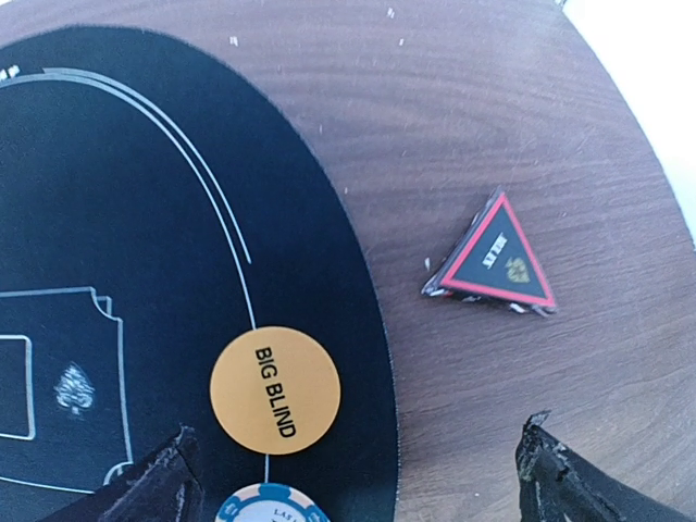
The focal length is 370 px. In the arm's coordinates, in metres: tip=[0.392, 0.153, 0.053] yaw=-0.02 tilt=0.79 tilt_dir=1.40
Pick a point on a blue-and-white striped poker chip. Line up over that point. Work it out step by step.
Blue-and-white striped poker chip: at (272, 506)
Going straight down, the gripper lands at: (343, 439)
Error right in the picture ≈ -0.027 m
Error up in the picture ≈ -0.024 m
Picture right, in the arm's axes = (cos(yaw), sin(yaw)) = (cos(-0.02), sin(-0.02)) = (1.000, -0.020)
Picture up, in the arm's axes = (-sin(yaw), cos(yaw)) = (0.020, 1.000)
Move = error right × picture right + error up × picture up = -0.027 × (1.000, -0.020) + (-0.024) × (0.020, 1.000) = (-0.027, -0.023) m
Target = tip + move = (0.392, 0.153) + (-0.027, -0.023) = (0.365, 0.130) m
Length of the move = √((-0.027)² + (-0.023)²) = 0.035 m
Lined up before the move (within 0.02 m)? 0.035 ≥ 0.02, so no
